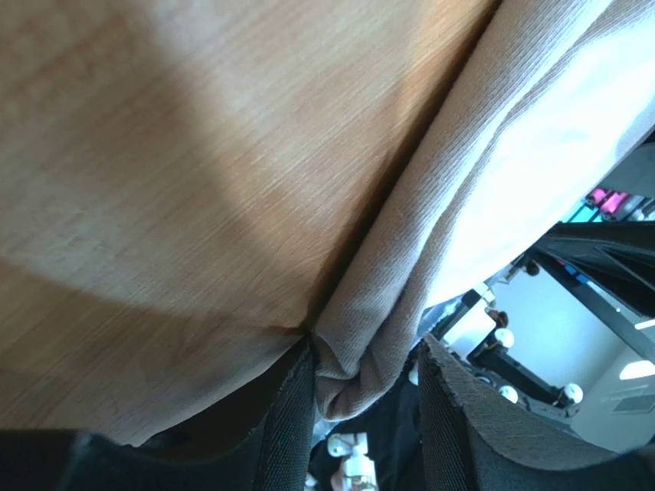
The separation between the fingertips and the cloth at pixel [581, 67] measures 9.2 centimetres.
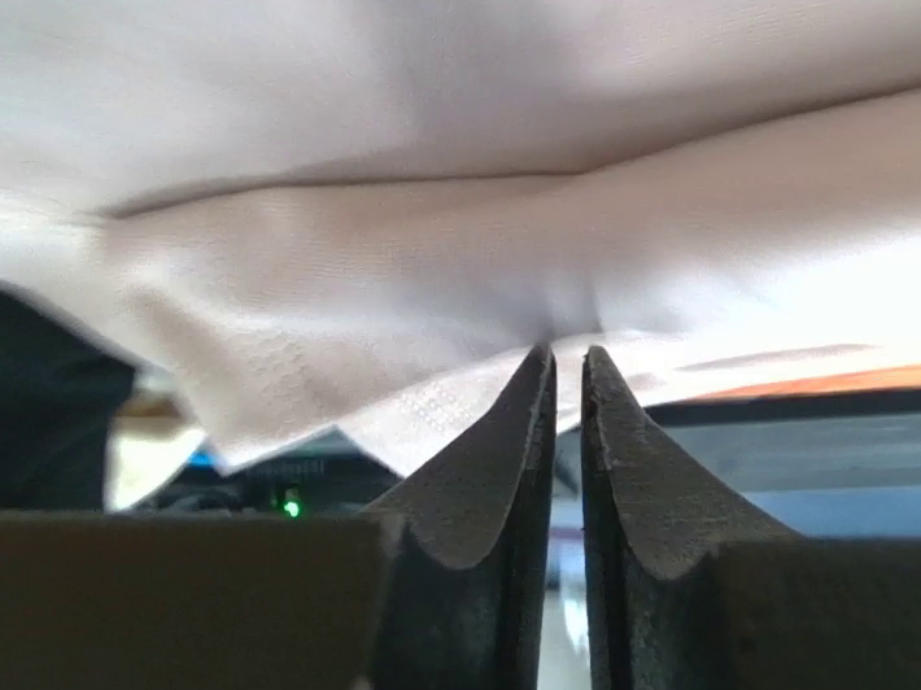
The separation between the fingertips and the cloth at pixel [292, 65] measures 6.8 centimetres.
